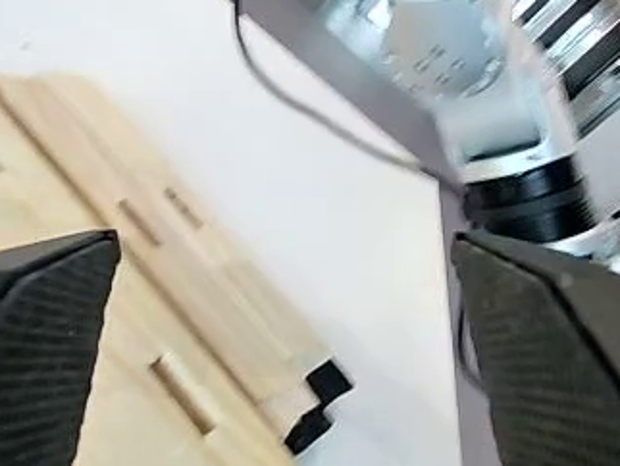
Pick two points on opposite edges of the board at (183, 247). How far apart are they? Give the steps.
Real size ≈ 22.6 cm
Edge pixels: (41, 77), (319, 409)
Apparent size = √((319 - 41)² + (409 - 77)²) = 433 px
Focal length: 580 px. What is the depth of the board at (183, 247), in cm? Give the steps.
Distance = focal length × real size / apparent size = 580 × 22.6 / 433 = 30.3 cm
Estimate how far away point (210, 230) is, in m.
0.320
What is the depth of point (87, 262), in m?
0.089
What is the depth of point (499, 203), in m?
0.328
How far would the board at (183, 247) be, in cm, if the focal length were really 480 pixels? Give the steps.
Distance = focal length × real size / apparent size = 480 × 22.6 / 433 = 25.1 cm
